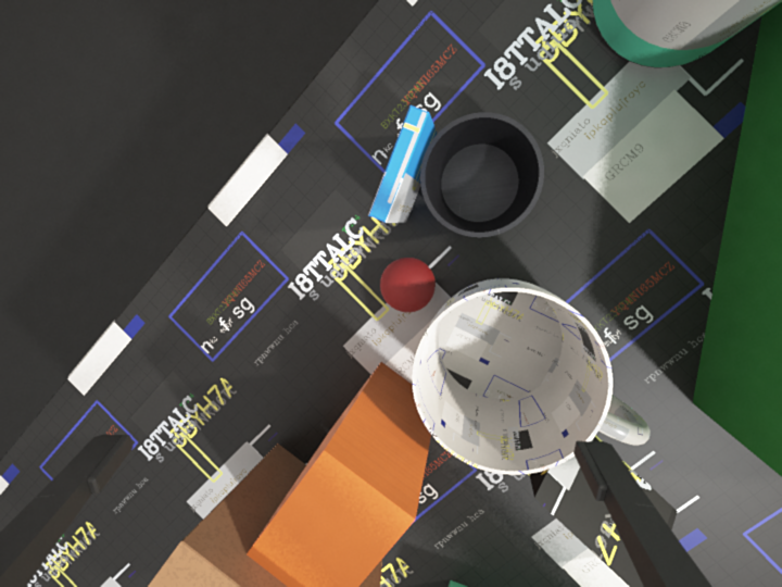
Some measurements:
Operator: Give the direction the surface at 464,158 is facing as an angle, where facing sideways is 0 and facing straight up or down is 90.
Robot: 90°
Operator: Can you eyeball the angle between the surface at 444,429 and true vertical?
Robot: 1°
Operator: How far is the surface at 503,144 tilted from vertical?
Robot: 11°
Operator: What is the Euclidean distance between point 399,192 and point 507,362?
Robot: 5 in
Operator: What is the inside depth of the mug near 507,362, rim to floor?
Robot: 3 in
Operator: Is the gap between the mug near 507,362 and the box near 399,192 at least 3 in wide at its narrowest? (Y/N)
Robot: N
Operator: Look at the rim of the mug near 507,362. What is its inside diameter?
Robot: 3 in
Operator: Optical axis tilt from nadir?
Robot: 13°
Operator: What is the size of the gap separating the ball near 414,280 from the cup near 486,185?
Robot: 1 in
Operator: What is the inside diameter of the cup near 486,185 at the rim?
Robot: 2 in
